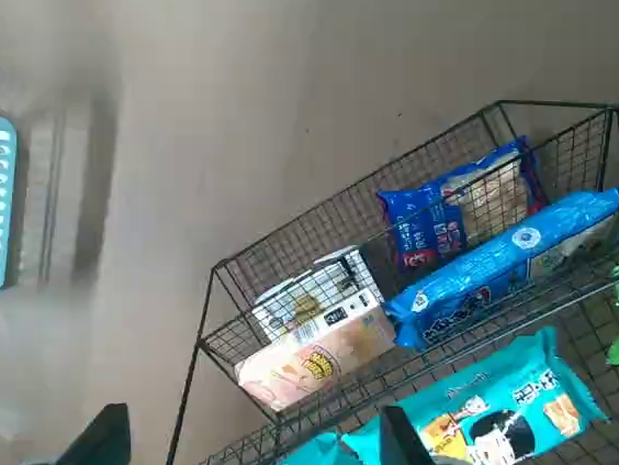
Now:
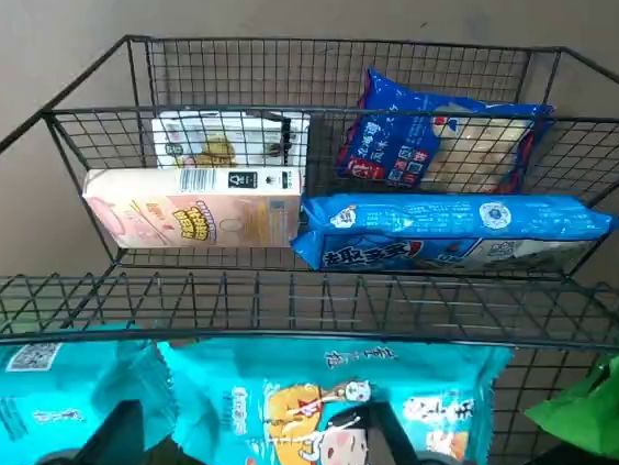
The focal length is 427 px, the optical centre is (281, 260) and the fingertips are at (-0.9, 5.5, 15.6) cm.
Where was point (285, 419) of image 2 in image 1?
[440, 444]
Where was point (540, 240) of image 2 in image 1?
[574, 234]
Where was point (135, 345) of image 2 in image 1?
[328, 443]
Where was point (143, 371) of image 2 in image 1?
[343, 462]
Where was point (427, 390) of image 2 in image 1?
[517, 380]
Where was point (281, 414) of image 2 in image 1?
[435, 441]
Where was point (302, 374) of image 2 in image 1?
[434, 410]
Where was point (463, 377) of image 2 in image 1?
[531, 358]
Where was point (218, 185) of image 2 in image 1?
[322, 328]
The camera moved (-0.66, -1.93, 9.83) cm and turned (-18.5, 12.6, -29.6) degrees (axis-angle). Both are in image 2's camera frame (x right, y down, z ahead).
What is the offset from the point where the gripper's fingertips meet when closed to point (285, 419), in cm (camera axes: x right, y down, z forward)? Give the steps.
In image 1: (440, 444)
Lens distortion: small
With the camera's turn undone = (440, 444) rotated by (18.5, -12.6, 29.6) degrees = (269, 322)
Parallax in y = 322 - 419 = -97 px
Pixels from centre = 322 - 260 = 62 px
Depth = (focal length × move down - pixels from centre × move ahead) / parallax = (427 × (-1.93) - 62 × 9.83) / (-97) = (-824.11 - 609.46) / (-97) = -1433.57 / (-97) = 14.8 cm
Right of the camera = (x - centre x) × depth / focal length = (285 - 281) × 14.8 / 427 = 0.1 cm
Down from the camera = (y - centre y) × depth / focal length = (419 - 260) × 14.8 / 427 = 5.5 cm
Offset = (right, down, depth) - fingertips = (0.1, 5.5, 14.8) - (-0.9, 5.5, 15.6) = (1.0, 0.0, -0.8) cm
Would the fingertips close on that exact spot? yes
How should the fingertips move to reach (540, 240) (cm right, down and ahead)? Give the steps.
In image 1: (574, 234)
Lens distortion: small
With the camera's turn undone = (574, 234) rotated by (18.5, -12.6, 29.6) degrees = (470, 222)
Parallax in x = 470 - 540 = -70 px
Pixels from centre = 470 - 281 = 189 px
Depth = (focal length × move right - pixels from centre × move ahead) / parallax = (427 × (-0.66) - 189 × 9.83) / (-70) = (-281.82 - 1857.87) / (-70) = -2139.69 / (-70) = 30.6 cm
Right of the camera ≈ 18.8 cm
Down from the camera ≈ -1.5 cm
Offset = (right, down, depth) - fingertips = (18.8, -1.5, 30.6) - (-0.9, 5.5, 15.6) = (19.7, -7.0, 15.0) cm
Would the fingertips close on that exact spot? no
